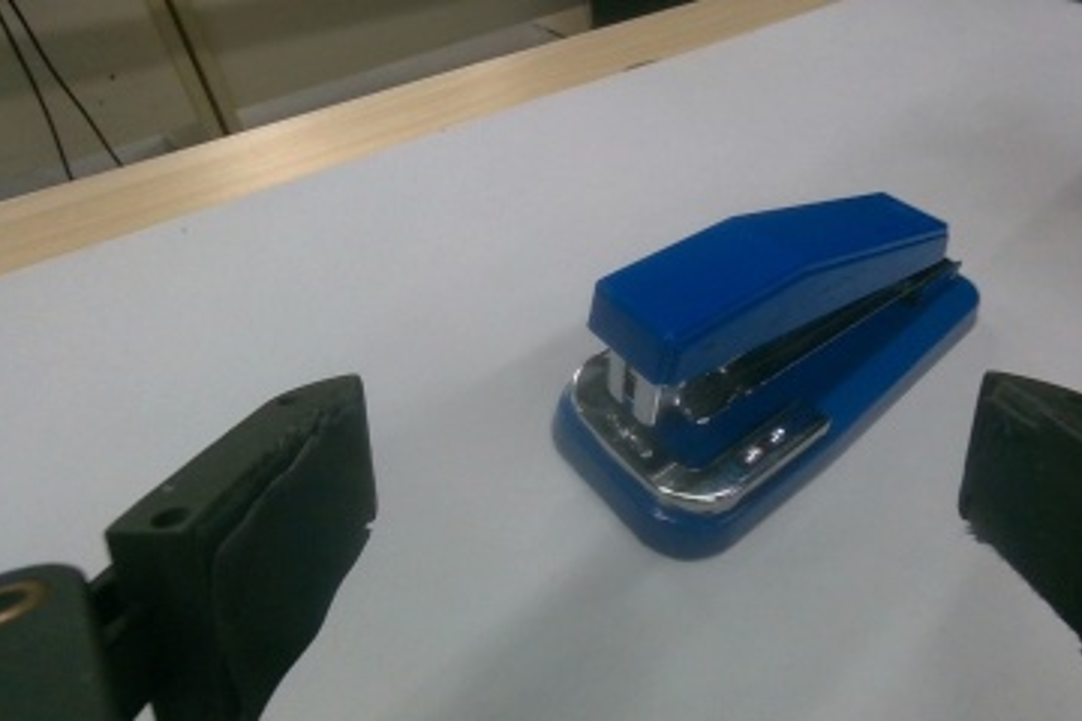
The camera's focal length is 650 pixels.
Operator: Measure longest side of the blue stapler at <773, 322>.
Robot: About 4.5 in
